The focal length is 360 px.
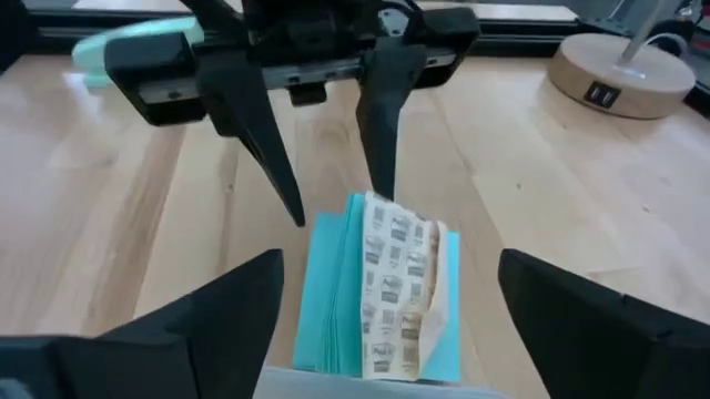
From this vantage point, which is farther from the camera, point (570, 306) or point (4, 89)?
point (4, 89)

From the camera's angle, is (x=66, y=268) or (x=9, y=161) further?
(x=9, y=161)

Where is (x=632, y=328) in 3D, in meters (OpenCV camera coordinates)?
(0.047, 0.022, 0.061)

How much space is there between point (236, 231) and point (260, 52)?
118 mm

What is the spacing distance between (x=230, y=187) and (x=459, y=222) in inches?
6.75

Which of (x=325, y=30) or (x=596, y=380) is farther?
(x=325, y=30)

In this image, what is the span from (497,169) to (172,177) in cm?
26.2

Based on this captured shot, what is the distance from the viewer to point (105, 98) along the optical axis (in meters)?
0.332

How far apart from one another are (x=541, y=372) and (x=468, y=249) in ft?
0.531

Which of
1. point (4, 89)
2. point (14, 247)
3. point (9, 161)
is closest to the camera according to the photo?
point (14, 247)

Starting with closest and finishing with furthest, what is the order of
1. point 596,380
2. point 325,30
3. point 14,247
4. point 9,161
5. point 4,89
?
point 596,380 → point 325,30 → point 14,247 → point 9,161 → point 4,89

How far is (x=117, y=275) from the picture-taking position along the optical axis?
0.697 feet

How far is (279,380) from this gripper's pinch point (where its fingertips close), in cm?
11.3

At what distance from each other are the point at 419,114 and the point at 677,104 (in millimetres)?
276

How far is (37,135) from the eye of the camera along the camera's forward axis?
0.951ft

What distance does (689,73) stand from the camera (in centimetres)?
38.2

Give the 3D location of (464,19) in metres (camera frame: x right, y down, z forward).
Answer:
(0.057, -0.096, 0.189)

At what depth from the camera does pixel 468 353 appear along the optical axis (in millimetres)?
197

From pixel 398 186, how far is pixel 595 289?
0.683ft

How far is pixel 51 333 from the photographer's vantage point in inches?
7.64

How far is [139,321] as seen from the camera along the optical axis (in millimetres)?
63

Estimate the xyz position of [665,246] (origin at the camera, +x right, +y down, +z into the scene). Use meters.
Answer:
(0.226, 0.033, 0.261)

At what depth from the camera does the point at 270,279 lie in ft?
0.301

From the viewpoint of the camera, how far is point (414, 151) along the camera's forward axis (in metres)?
0.313

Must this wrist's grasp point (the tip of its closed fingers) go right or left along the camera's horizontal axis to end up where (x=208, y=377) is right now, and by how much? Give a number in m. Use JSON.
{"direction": "left", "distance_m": 0.037}

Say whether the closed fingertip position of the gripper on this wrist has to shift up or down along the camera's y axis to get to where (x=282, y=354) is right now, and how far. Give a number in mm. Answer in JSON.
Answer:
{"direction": "down", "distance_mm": 63}

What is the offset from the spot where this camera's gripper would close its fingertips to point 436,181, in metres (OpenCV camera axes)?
(0.053, -0.035, 0.179)
